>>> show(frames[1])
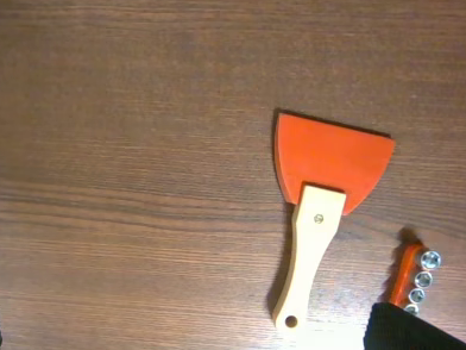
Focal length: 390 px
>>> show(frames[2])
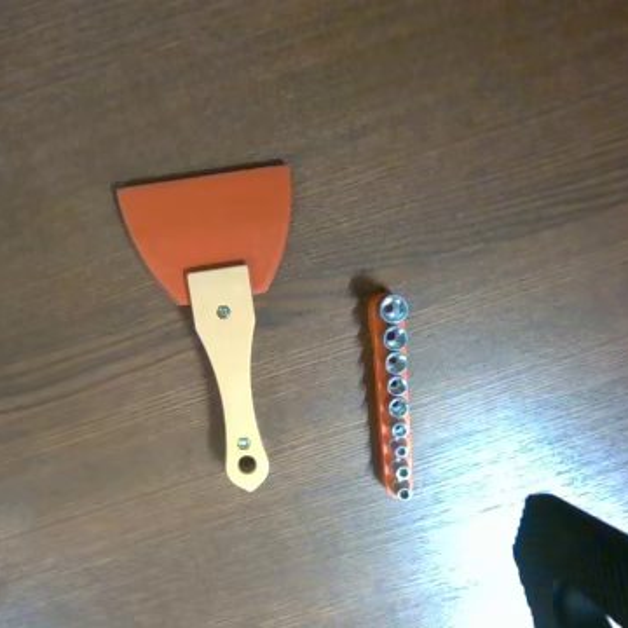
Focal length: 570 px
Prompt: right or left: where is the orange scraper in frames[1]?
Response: right

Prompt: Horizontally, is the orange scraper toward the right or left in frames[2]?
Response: left

